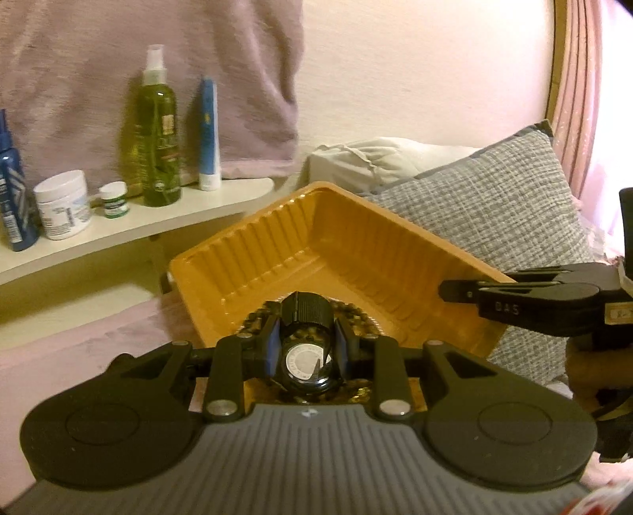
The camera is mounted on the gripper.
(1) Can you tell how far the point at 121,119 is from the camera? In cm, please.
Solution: 25.5 centimetres.
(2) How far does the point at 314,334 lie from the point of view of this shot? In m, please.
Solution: 0.138 metres.
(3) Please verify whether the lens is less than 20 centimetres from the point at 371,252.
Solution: No.
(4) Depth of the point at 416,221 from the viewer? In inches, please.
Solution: 14.2 inches.
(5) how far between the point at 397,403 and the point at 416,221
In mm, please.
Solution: 331 millimetres.
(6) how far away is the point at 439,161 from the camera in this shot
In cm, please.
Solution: 45.0 centimetres.
